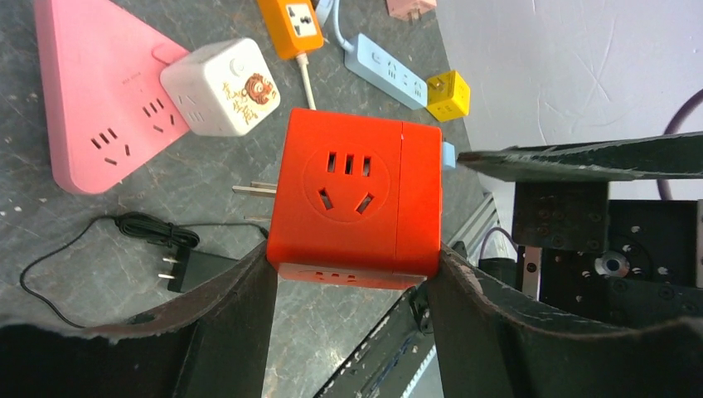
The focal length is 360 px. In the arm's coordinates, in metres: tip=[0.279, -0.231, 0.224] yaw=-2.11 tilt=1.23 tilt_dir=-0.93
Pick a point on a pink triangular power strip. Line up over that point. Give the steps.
Pink triangular power strip: pixel (115, 120)
Spot straight below the gripper: (161, 254)
Offset right in the picture ≈ -0.051 m
Offset up in the picture ≈ 0.089 m
Picture right, in the arm's axes = (cos(yaw), sin(yaw)) = (cos(-2.11), sin(-2.11)) = (-0.513, -0.858)
Picture up, in the arm's axes = (-sin(yaw), cos(yaw)) = (0.858, -0.513)
Move = offset right × picture right + offset up × picture up = -0.051 × (-0.513, -0.858) + 0.089 × (0.858, -0.513) = (0.103, -0.002) m
Target = tip + move = (0.279, -0.231) + (0.103, -0.002) = (0.382, -0.233) m
Distance to move = √(0.103² + (-0.002)²) = 0.103 m
Lined up before the move (within 0.02 m)? 0.103 ≥ 0.02, so no
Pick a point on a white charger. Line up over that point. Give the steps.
White charger: pixel (218, 84)
Spot straight below the gripper: (161, 254)
Offset right in the picture ≈ -0.008 m (as if seen from straight overhead; perspective puts the point's pixel right of the landing spot)
Offset up in the picture ≈ 0.112 m
Picture right, in the arm's axes = (cos(yaw), sin(yaw)) = (cos(-2.11), sin(-2.11)) = (-0.513, -0.858)
Picture up, in the arm's axes = (-sin(yaw), cos(yaw)) = (0.858, -0.513)
Move = offset right × picture right + offset up × picture up = -0.008 × (-0.513, -0.858) + 0.112 × (0.858, -0.513) = (0.100, -0.051) m
Target = tip + move = (0.279, -0.231) + (0.100, -0.051) = (0.379, -0.282) m
Distance to move = √(0.100² + (-0.051)²) = 0.112 m
Lined up before the move (within 0.02 m)? 0.112 ≥ 0.02, so no
